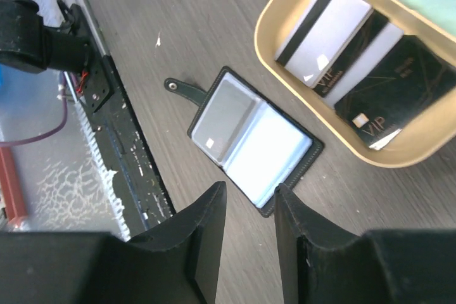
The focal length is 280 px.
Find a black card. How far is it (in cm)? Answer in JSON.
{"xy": [412, 77], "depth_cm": 22.0}
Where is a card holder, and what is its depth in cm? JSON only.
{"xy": [230, 130], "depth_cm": 32.2}
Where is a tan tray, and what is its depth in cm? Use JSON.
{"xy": [442, 120], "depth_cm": 21.3}
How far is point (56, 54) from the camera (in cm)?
42.5
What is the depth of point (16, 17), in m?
0.364
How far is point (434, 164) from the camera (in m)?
0.226
